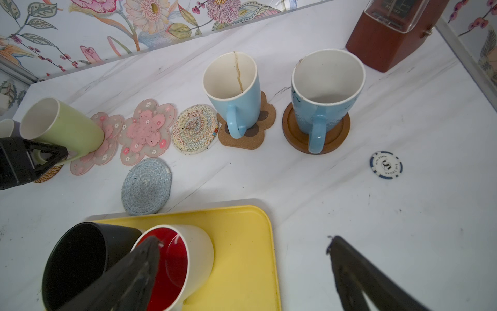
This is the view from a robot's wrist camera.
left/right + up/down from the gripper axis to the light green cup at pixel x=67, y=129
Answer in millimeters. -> The in-plane displacement from the gripper axis to the light green cup at pixel x=67, y=129 amounts to 330 millimeters left and 35 millimeters down.
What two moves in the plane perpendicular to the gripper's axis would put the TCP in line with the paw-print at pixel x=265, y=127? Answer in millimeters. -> In gripper coordinates, pointing the fingers straight at the paw-print at pixel x=265, y=127 calls for a shift of 47 millimeters right and 28 millimeters down.
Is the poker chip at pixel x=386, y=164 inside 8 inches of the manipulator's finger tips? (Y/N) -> N
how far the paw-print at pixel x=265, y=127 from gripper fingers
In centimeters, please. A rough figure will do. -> From the fingertips, the distance to the paw-print at pixel x=265, y=127 comes to 25 centimeters.
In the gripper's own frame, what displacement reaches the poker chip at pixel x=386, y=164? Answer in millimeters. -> The hand-frame displacement from the fingertips to the poker chip at pixel x=386, y=164 is 218 millimeters right, 52 millimeters down and 156 millimeters forward.
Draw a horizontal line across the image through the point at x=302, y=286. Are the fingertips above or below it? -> In the image, the fingertips are above the point at x=302, y=286.
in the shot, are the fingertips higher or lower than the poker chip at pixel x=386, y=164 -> In the shot, the fingertips appear lower than the poker chip at pixel x=386, y=164.
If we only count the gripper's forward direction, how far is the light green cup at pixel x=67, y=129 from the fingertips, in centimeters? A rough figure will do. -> The remaining forward travel before the fingers are even with the light green cup at pixel x=67, y=129 is 25 centimeters.
